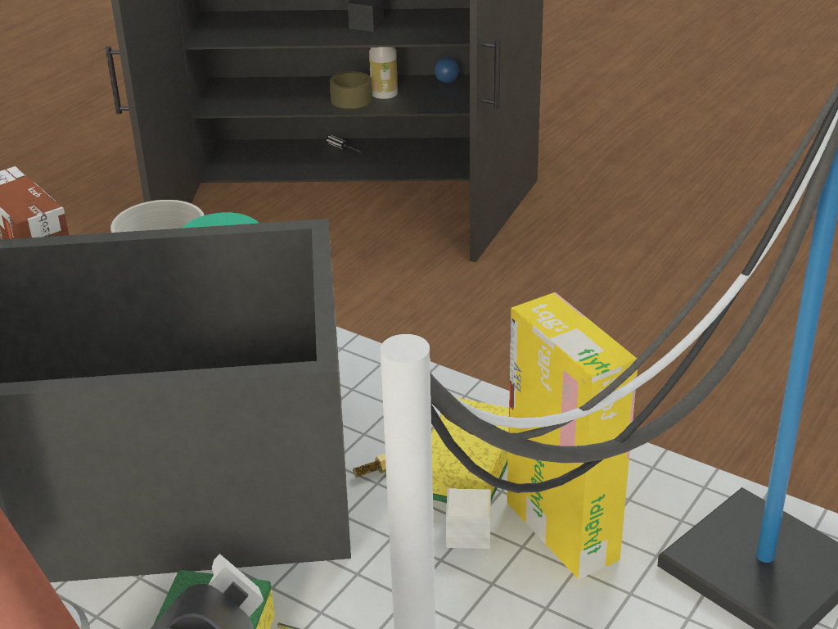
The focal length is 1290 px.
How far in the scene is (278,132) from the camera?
310.7 cm

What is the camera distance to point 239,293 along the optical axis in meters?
1.021

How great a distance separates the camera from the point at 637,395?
226.9cm

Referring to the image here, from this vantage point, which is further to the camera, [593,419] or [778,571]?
[778,571]

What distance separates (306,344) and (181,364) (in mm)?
104

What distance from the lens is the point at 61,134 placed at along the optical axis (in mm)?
3176

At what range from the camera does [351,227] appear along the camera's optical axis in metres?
2.773

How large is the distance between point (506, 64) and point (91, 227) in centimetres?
97.0

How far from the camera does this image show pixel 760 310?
0.737 m

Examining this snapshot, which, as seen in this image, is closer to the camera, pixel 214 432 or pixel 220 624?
pixel 220 624

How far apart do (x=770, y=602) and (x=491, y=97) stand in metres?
1.753

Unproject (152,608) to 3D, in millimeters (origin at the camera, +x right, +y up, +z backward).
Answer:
(-187, -206, -901)

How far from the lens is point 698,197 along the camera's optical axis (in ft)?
9.333

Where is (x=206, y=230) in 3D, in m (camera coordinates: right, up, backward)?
(-0.164, 0.065, -0.995)

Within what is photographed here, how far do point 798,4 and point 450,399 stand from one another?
139.27 inches

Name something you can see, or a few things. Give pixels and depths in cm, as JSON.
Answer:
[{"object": "box", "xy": [560, 382], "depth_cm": 85.0}]

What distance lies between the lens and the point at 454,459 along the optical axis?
975 mm

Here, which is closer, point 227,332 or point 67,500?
point 67,500
